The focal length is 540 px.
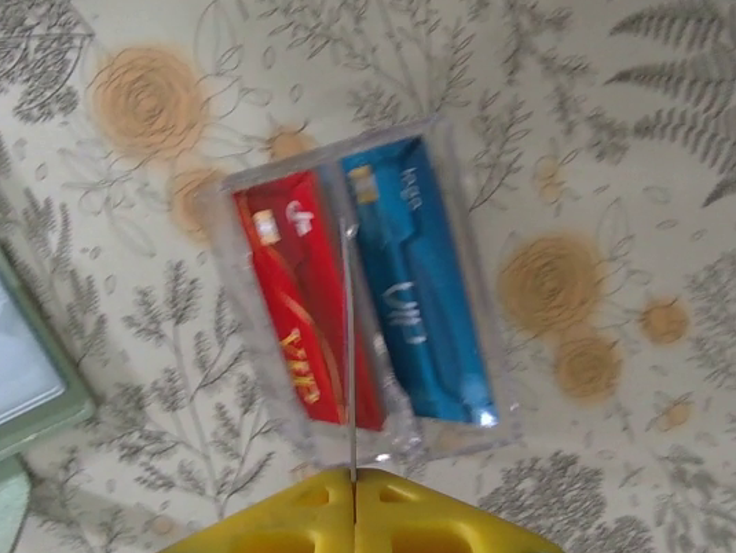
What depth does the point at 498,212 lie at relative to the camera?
0.219 metres

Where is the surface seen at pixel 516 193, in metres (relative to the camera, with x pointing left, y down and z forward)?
(-0.059, -0.033, 0.218)

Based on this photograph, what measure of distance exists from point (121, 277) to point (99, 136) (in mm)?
53

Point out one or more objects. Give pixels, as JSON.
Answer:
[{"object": "clear tray", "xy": [460, 438]}]

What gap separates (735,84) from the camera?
22.2cm

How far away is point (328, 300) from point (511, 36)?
0.124m

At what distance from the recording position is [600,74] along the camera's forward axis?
0.701ft

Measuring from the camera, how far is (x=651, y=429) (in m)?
0.247

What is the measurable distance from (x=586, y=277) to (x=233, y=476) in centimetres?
17.2

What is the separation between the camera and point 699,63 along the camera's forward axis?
218mm

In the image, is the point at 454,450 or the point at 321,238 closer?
the point at 321,238

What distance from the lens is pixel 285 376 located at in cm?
22.0

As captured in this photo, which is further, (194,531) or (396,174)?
(194,531)

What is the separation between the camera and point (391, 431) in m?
0.179

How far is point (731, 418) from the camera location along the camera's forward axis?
251mm

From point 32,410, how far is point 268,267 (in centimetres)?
11.4

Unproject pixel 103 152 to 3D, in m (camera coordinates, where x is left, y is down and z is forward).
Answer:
(0.098, -0.046, 0.195)

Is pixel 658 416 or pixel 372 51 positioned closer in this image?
pixel 372 51
